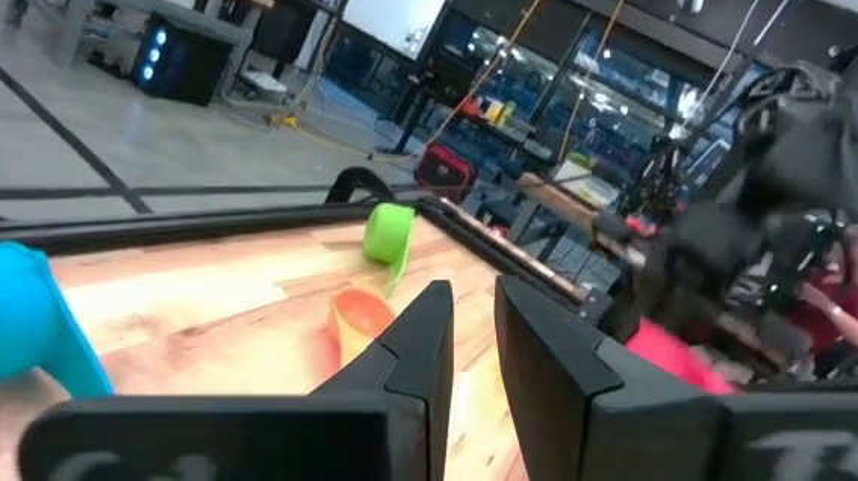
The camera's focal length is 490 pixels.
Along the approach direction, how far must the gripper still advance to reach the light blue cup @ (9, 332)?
3.8 inches.
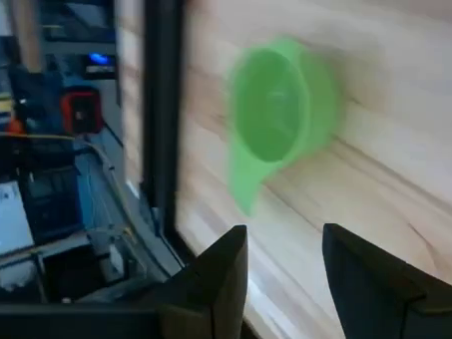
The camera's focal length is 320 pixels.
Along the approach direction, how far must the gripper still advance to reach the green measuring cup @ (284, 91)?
5.5 inches.
